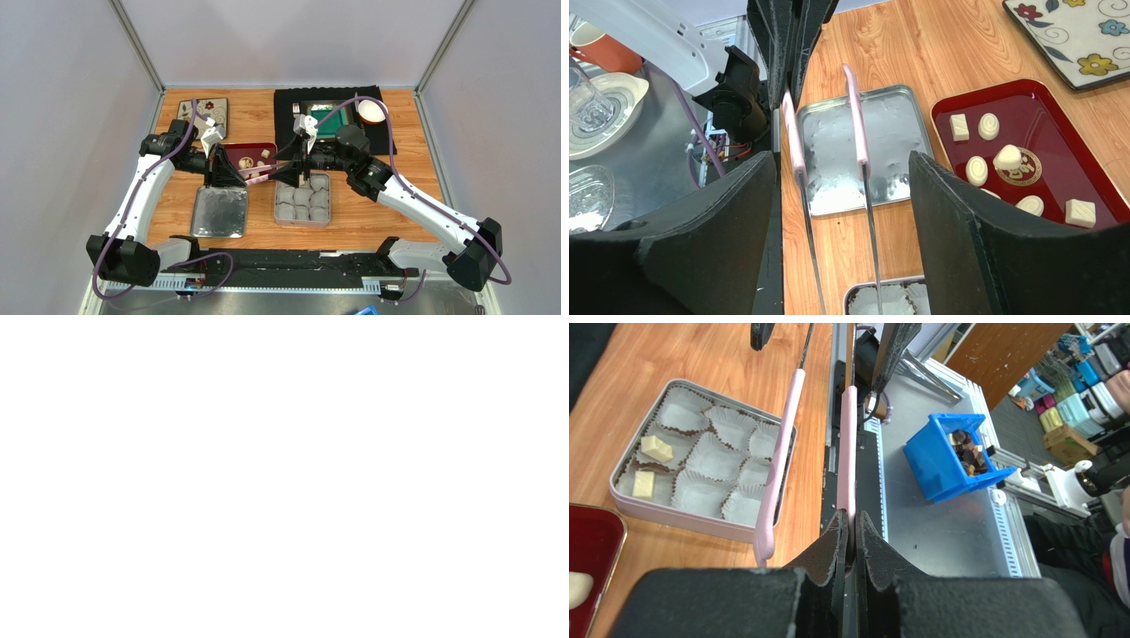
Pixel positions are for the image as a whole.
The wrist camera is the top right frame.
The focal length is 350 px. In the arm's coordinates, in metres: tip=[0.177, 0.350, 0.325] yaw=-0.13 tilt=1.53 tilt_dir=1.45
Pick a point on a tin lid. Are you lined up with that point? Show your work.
Tin lid: pixel (898, 145)
Where the gripper would land if it went straight down: (887, 291)
Gap right in the image ≈ 0.027 m
Gap up in the image ≈ 0.194 m
Image right, in the arm's axes = (cos(yaw), sin(yaw)) = (cos(-0.13), sin(-0.13)) = (0.992, -0.130)
Image up, in the arm's axes = (-sin(yaw), cos(yaw)) = (0.130, 0.992)
Move = gap right · image right + gap up · image up = 0.027 · (0.992, -0.130) + 0.194 · (0.130, 0.992) = (0.052, 0.189) m
New position = tip + move = (0.177, 0.350) + (0.052, 0.189) = (0.229, 0.539) m
Length of the move = √(0.052² + 0.189²) = 0.196 m
Lined up (within 0.02 m)? 0.196 ≥ 0.02, so no
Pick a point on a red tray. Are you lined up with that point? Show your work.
Red tray: pixel (1044, 129)
Where the gripper would land if it went straight down: (887, 291)
Gap right in the image ≈ 0.223 m
Gap up in the image ≈ 0.194 m
Image right, in the arm's axes = (cos(yaw), sin(yaw)) = (cos(-0.13), sin(-0.13)) = (0.992, -0.130)
Image up, in the arm's axes = (-sin(yaw), cos(yaw)) = (0.130, 0.992)
Move = gap right · image right + gap up · image up = 0.223 · (0.992, -0.130) + 0.194 · (0.130, 0.992) = (0.246, 0.163) m
New position = tip + move = (0.177, 0.350) + (0.246, 0.163) = (0.423, 0.513) m
Length of the move = √(0.246² + 0.163²) = 0.295 m
Lined up (within 0.02 m)? 0.295 ≥ 0.02, so no
